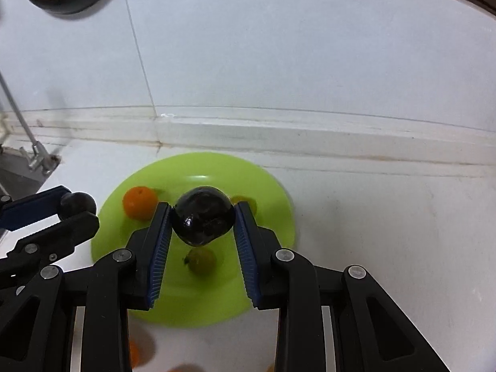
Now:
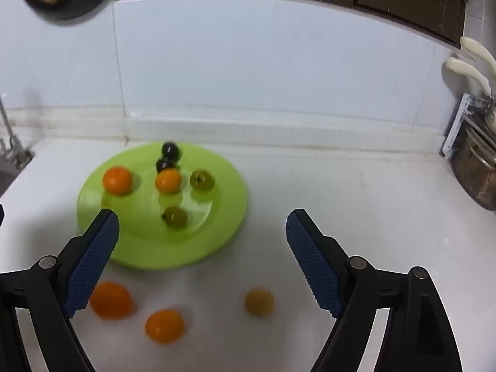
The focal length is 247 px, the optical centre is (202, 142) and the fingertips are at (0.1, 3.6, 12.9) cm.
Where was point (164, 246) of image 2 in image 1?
[188, 295]
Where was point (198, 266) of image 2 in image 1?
[227, 325]
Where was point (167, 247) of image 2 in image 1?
[192, 296]
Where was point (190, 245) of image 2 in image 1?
[219, 297]
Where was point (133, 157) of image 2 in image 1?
[163, 171]
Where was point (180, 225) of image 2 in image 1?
[207, 271]
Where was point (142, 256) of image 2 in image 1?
[162, 307]
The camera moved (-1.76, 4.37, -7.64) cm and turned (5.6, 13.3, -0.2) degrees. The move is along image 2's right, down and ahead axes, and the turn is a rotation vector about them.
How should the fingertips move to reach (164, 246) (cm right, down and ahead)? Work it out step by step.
Same point in image 1: (188, 295)
Lens distortion: too large to triangulate
Depth by eye ≈ 24.5 cm
Right of the camera ≈ -4.0 cm
Down from the camera ≈ 11.1 cm
From the fingertips = (right, down, depth) − fingertips = (-4.0, 11.1, 24.5) − (0.1, 3.6, 12.9) = (-4.1, 7.5, 11.6) cm
Between the fingers? no
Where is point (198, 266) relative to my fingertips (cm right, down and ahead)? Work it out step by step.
Same point in image 1: (227, 325)
Lens distortion: too large to triangulate
Depth by eye ≈ 23.5 cm
Right of the camera ≈ -0.4 cm
Down from the camera ≈ 13.0 cm
From the fingertips = (right, down, depth) − fingertips = (-0.4, 13.0, 23.5) − (0.1, 3.6, 12.9) = (-0.5, 9.4, 10.6) cm
Between the fingers? no
